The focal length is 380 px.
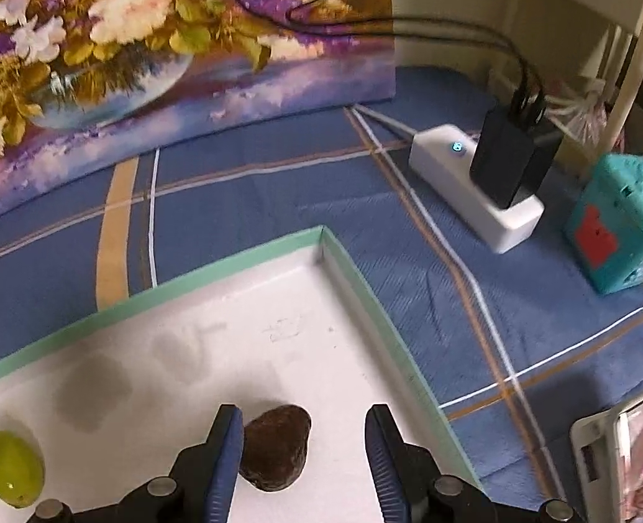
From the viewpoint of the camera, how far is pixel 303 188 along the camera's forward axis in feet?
0.943

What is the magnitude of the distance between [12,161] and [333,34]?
0.334m

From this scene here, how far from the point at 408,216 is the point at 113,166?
0.277m

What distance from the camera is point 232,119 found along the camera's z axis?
13.39 inches

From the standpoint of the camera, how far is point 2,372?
17.7 cm

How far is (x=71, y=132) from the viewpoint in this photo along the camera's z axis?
0.954ft

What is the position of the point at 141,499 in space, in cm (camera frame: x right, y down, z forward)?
(-3.7, 4.7, 6.0)

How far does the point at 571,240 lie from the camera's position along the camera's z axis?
0.252m

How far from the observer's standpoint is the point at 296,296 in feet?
0.748

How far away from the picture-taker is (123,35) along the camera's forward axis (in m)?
0.256

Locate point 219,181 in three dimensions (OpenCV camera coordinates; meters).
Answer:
(-0.081, -0.065, 0.295)

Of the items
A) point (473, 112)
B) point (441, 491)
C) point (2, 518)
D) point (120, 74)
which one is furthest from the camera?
point (473, 112)

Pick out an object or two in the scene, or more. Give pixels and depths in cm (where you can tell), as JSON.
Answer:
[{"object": "dark brown avocado", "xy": [276, 447], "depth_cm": 15.0}, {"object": "black charger", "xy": [489, 176], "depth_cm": 23.6}, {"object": "teal box", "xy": [626, 223]}, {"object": "green mango", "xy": [12, 469], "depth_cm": 13.0}]

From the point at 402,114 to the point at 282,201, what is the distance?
0.170 meters

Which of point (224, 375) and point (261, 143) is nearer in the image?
point (224, 375)

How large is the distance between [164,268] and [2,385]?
14.6 centimetres

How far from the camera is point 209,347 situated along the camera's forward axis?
209 millimetres

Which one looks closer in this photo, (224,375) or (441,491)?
(441,491)
